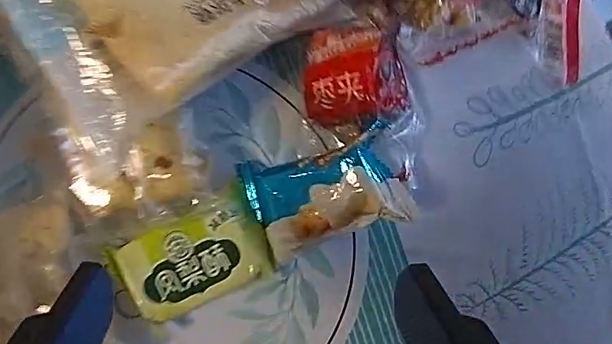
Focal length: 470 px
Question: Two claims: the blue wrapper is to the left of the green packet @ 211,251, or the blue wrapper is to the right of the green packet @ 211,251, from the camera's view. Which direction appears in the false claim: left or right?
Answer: left

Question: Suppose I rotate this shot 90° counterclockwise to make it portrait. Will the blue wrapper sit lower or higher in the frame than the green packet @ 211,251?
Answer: higher

